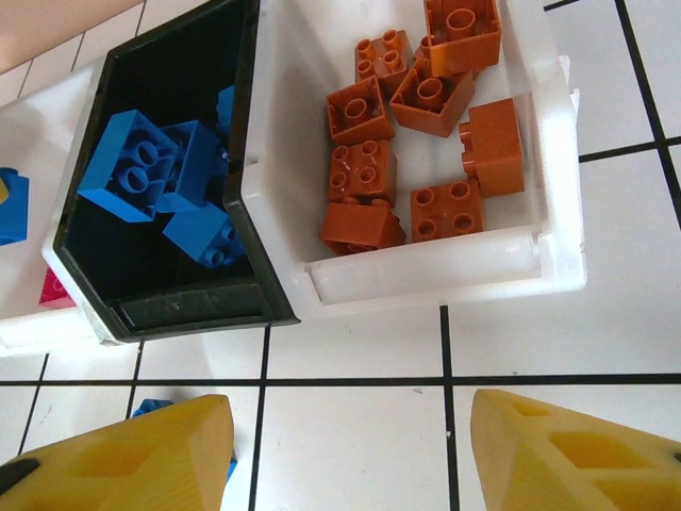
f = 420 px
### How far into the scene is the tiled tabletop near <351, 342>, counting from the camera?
21.5 centimeters

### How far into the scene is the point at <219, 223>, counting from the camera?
23.6 centimeters

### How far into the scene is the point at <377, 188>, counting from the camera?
21.0 centimeters

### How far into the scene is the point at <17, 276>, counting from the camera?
29.9 centimeters

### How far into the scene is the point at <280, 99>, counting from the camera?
19.3 centimeters

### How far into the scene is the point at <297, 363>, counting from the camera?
22.4 centimeters

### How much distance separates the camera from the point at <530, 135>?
16.0 centimeters

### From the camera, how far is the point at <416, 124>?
22.4 centimeters

